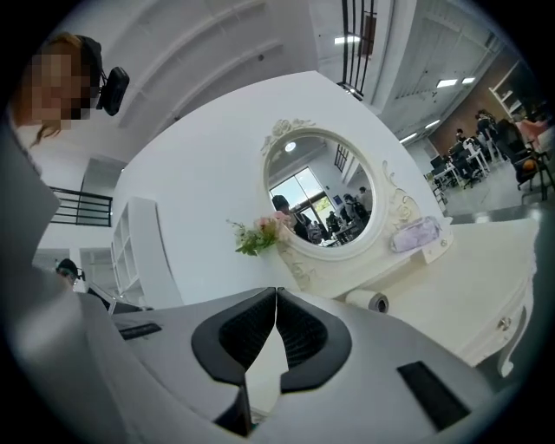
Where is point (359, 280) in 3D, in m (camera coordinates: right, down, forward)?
(0.257, 0.188, 0.353)

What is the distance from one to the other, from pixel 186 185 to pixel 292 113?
791 millimetres

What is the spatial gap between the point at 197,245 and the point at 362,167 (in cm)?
95.8

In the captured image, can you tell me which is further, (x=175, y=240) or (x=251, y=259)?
(x=175, y=240)

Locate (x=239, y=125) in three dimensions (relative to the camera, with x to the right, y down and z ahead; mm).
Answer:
(-231, -579, 670)

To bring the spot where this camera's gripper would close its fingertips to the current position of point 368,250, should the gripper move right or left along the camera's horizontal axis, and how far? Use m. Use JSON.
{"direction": "right", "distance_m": 0.352}

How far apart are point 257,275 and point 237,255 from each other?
0.143m

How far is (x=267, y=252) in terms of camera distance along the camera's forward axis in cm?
45.0

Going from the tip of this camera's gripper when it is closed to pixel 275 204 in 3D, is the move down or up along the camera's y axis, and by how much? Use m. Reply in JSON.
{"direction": "up", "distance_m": 0.130}

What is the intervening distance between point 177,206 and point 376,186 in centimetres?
115.3

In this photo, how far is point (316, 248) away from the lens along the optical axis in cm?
49.0

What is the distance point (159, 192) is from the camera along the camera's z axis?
0.875m

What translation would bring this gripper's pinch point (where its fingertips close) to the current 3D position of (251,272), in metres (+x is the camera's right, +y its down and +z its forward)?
(-0.118, 0.195, 0.489)

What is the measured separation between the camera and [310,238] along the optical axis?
1.805ft

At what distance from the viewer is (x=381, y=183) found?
1.406 ft

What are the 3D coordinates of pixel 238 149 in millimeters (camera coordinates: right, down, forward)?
(-221, -396, 655)

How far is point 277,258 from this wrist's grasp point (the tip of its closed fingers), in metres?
0.357

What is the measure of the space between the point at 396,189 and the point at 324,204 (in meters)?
0.312

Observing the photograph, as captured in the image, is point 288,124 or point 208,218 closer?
point 288,124

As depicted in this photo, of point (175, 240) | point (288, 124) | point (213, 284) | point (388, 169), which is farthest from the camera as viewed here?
point (175, 240)

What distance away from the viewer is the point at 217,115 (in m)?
0.748

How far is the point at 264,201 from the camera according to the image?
1.865 feet

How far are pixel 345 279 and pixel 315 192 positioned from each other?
0.389 metres

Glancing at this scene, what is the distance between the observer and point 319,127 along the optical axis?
1.669 ft

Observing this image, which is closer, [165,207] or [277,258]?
[277,258]

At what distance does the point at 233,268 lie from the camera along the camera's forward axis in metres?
0.626

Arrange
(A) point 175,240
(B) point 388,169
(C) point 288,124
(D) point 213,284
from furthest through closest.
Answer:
(A) point 175,240 > (D) point 213,284 > (C) point 288,124 > (B) point 388,169
